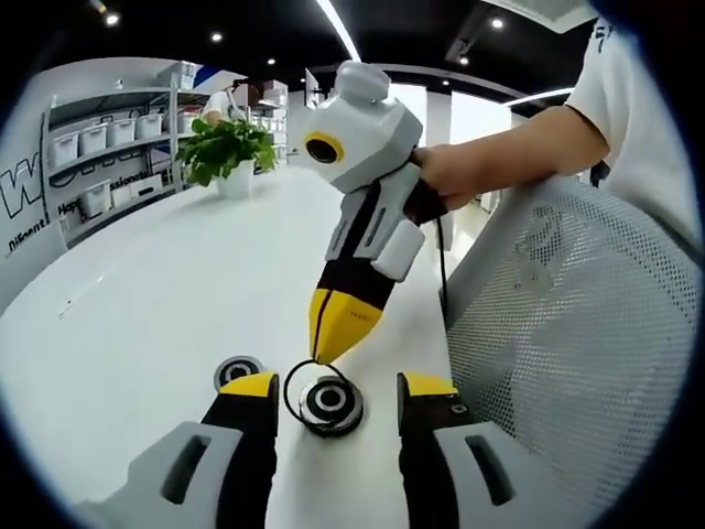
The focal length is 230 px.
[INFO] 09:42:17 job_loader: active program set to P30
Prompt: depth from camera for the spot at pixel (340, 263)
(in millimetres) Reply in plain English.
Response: From where the picture was taken, the spot at pixel (340, 263) is about 156 millimetres away.

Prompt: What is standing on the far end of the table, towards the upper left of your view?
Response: It is a leafy green plant in a white pot.

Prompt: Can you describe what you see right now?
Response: I see a white table with two small round metal parts and a black ring on it, a person's arm holding a white, black and yellow gripper device over them, a mesh-backed chair on the right, and a potted plant and shelves in the background.

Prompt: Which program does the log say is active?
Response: The log says the active program is P30.

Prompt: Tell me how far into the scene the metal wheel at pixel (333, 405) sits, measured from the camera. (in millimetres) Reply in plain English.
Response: The distance between the camera and the metal wheel at pixel (333, 405) comes out to 129 millimetres.

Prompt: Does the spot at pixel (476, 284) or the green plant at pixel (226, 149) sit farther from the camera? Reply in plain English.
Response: Depth comparison of the spot at pixel (476, 284) and the green plant at pixel (226, 149): the farther is the green plant at pixel (226, 149).

